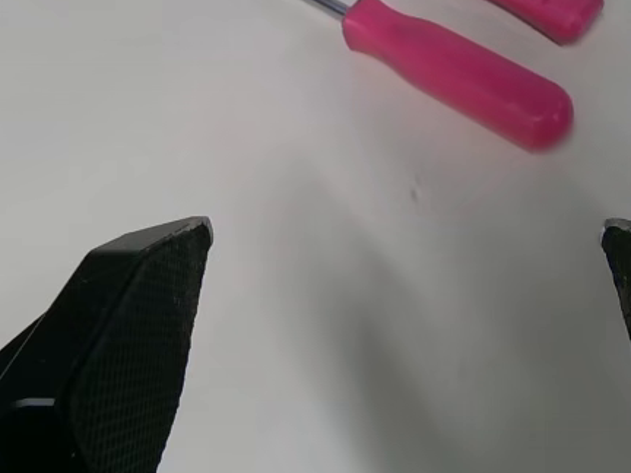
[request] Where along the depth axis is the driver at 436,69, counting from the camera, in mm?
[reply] Around 186 millimetres
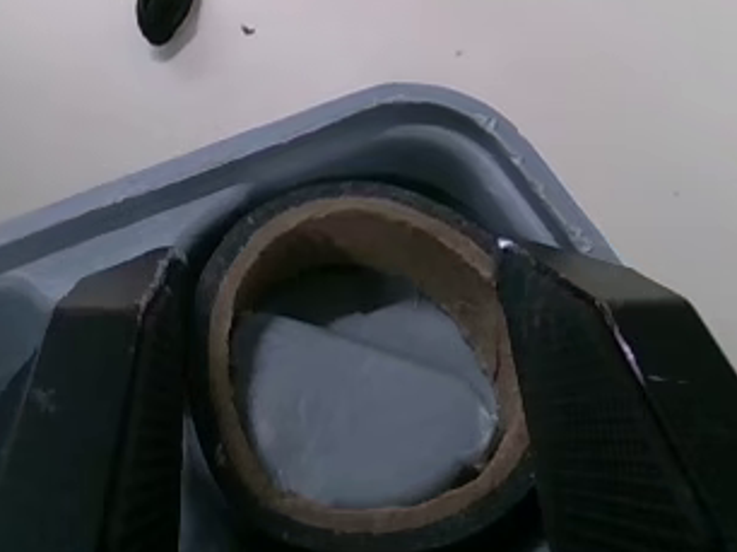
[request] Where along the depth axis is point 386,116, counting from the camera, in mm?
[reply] Around 112 millimetres
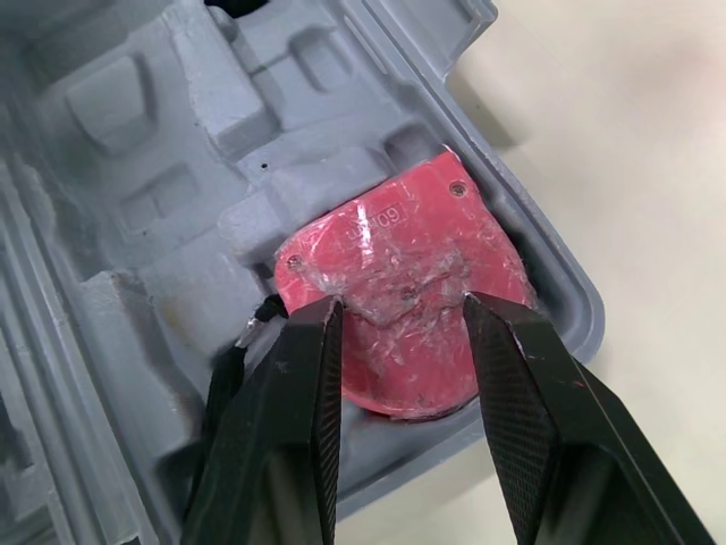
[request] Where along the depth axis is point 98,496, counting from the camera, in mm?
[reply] Around 101 millimetres
